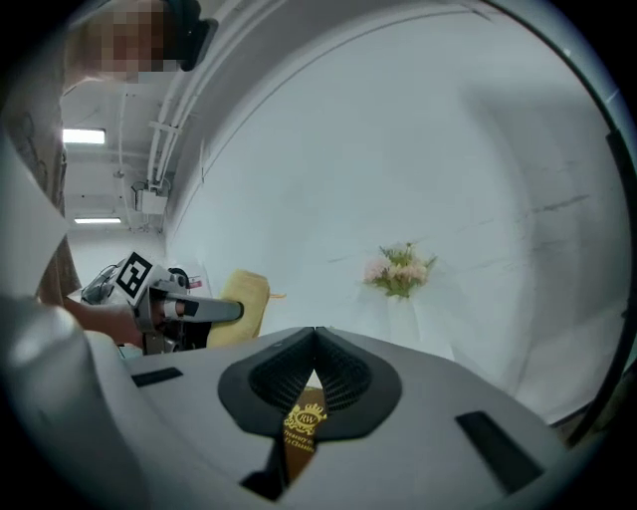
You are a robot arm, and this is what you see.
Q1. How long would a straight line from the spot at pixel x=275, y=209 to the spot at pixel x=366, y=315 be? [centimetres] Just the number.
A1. 58.4

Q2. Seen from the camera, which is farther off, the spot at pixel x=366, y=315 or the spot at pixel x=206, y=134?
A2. spot at pixel x=206, y=134

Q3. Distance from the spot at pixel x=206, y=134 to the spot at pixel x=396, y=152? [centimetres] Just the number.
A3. 224.4

